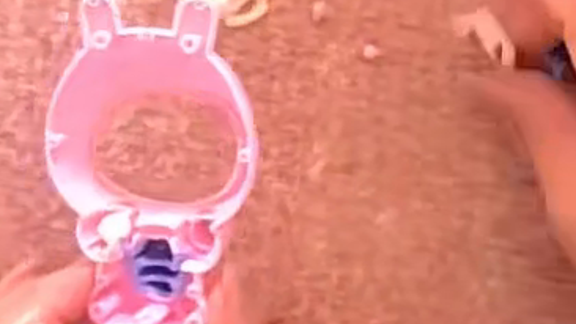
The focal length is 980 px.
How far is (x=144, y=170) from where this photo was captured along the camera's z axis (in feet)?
1.06

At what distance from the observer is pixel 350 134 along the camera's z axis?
0.33 m

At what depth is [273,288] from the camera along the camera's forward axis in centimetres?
32.4

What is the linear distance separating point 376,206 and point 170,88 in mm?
79

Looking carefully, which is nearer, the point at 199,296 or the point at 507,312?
the point at 199,296

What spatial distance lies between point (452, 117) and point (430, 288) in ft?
0.19

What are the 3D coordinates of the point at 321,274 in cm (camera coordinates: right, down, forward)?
(1.1, 3.7, 32.9)

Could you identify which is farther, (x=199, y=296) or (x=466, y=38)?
(x=466, y=38)

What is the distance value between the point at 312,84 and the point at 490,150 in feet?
0.21

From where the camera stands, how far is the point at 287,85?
0.32m

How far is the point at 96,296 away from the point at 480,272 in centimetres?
12.4

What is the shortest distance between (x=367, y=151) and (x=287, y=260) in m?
0.04

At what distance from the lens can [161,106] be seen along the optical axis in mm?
325

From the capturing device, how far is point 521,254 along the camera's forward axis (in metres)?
0.33

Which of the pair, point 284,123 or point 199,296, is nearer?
point 199,296

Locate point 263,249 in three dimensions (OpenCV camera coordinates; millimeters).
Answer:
(-8, 29, 325)

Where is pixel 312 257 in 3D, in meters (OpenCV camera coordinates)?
(0.008, 0.031, 0.329)

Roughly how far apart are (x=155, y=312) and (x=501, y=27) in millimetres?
141

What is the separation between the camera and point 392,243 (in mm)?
327

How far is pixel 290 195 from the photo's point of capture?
326 millimetres

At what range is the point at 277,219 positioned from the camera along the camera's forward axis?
1.069 ft
